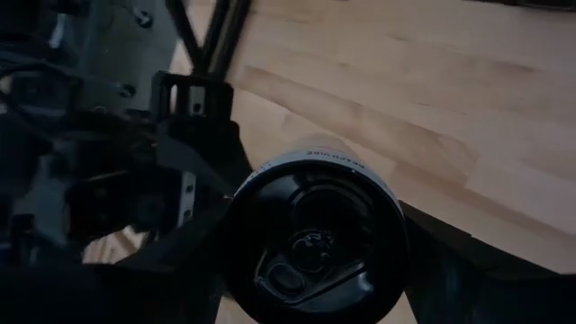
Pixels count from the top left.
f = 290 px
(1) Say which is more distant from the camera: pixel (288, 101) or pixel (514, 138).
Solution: pixel (288, 101)
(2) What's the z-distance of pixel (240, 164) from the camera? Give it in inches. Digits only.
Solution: 7.4
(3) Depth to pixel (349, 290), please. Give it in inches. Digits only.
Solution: 3.3
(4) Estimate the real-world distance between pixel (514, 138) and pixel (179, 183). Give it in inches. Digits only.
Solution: 13.0
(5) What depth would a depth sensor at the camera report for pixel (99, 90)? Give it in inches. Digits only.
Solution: 108.3
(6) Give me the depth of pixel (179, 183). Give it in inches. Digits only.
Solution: 8.5
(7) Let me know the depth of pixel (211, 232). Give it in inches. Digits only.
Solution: 3.0
